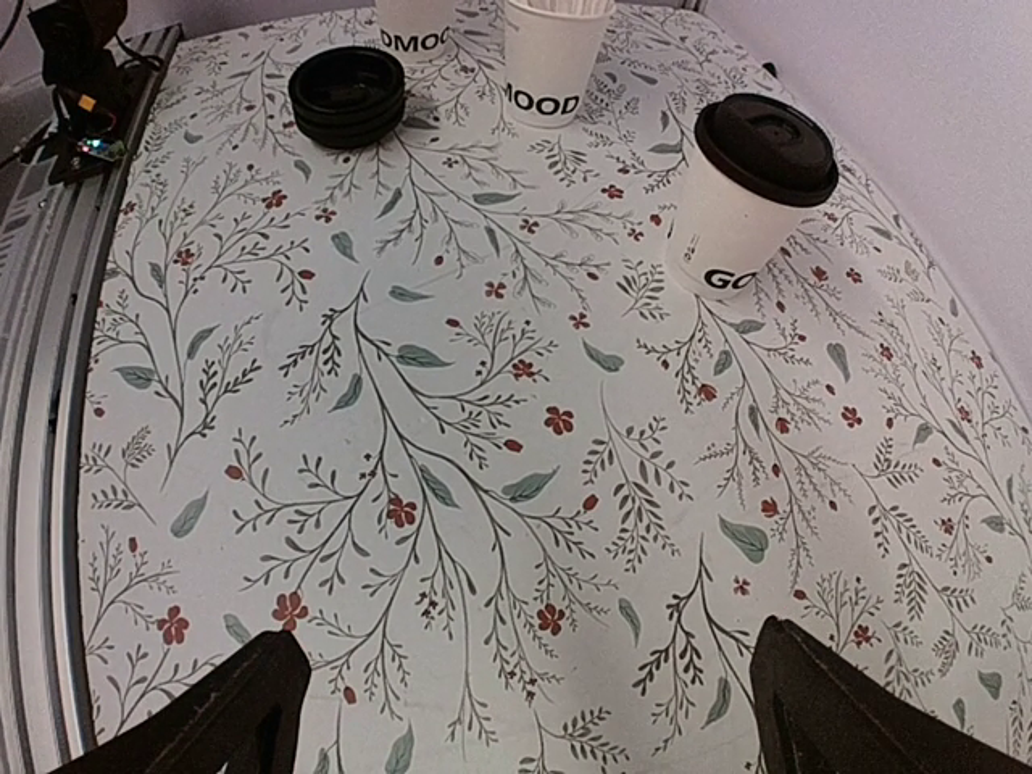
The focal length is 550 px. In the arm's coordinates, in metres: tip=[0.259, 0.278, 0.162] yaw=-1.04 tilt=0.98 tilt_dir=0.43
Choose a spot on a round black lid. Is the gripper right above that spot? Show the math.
Round black lid: pixel (750, 136)
Going straight down, the gripper lands at: (480, 671)
Gap right in the image ≈ 0.131 m
Gap up in the image ≈ 0.235 m
Image right, in the arm's axes = (cos(yaw), sin(yaw)) = (cos(-1.04), sin(-1.04)) = (0.506, -0.862)
Image up, in the arm's axes = (-sin(yaw), cos(yaw)) = (0.862, 0.506)
Move = gap right × image right + gap up × image up = 0.131 × (0.506, -0.862) + 0.235 × (0.862, 0.506) = (0.269, 0.006) m
Target = tip + move = (0.259, 0.278) + (0.269, 0.006) = (0.528, 0.284) m
Length of the move = √(0.269² + 0.006²) = 0.269 m
Lined up (within 0.02 m)? 0.269 ≥ 0.02, so no
